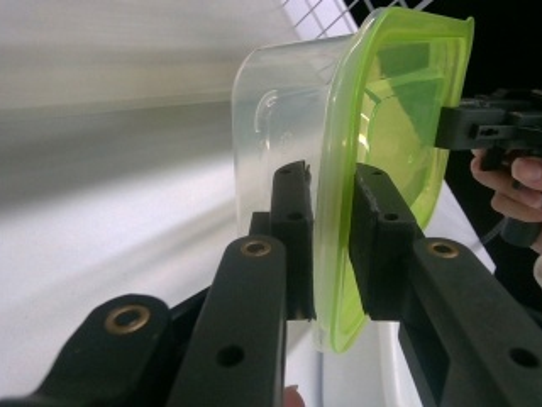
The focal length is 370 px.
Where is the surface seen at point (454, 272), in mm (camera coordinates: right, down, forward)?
(35, 13, 67)

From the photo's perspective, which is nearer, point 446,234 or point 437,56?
point 437,56

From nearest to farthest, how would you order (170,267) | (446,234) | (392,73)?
1. (392,73)
2. (170,267)
3. (446,234)

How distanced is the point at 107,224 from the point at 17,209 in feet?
0.124

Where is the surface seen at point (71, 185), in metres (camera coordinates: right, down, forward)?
(-0.100, -0.009, 0.194)

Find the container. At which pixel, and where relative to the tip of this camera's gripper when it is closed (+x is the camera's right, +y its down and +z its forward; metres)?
(383, 109), offset (0.046, -0.045, 0.083)

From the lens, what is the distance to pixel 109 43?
0.738 feet

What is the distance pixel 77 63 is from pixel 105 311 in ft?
0.610

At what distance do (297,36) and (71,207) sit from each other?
0.295 m

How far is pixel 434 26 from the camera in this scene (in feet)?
0.517

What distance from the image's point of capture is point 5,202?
0.173 metres

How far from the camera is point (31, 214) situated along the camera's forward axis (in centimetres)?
17.7

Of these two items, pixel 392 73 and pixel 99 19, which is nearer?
pixel 392 73

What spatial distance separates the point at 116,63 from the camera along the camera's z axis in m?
0.222

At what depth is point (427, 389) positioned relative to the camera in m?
0.069

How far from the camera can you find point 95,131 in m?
0.214

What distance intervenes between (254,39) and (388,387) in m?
0.287

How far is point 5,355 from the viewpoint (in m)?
0.152
